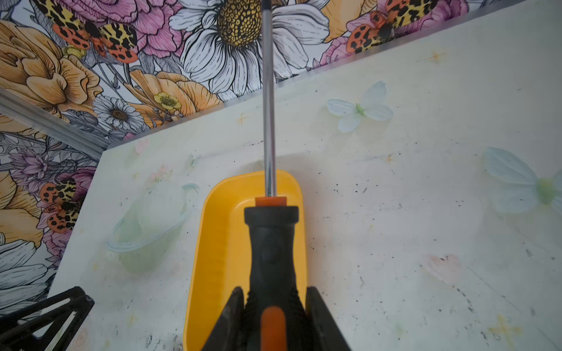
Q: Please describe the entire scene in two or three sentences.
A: A screwdriver with a black and orange handle is held by a dark gripper above a pale surface printed with faint butterflies. A yellow tray lies on the surface beneath it. Behind and to the left is a bold floral pattern with large daisies and orange and pink flowers, and part of a black object is visible at the lower left.
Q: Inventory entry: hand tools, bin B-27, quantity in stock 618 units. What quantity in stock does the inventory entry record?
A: The entry records a quantity of 618 units in stock.
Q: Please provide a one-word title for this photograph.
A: Screwdriver
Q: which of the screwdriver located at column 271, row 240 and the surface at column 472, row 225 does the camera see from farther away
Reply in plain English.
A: the surface at column 472, row 225
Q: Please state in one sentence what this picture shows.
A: The picture shows a screwdriver held over a yellow tray on a pale, butterfly-patterned surface, with a colourful floral pattern beyond it.
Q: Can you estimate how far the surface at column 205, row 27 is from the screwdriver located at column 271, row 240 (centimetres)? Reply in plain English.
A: Approximately 43.7 cm.
